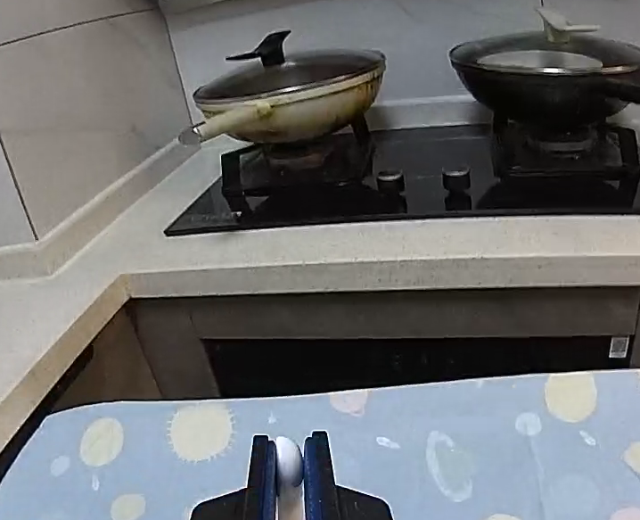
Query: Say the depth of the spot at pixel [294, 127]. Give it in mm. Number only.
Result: 815
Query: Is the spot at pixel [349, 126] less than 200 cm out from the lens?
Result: Yes.
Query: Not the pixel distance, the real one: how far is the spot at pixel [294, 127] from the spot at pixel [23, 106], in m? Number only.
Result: 0.415
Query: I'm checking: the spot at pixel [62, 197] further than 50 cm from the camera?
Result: Yes.
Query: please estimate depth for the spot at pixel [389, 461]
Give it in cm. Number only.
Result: 44.1
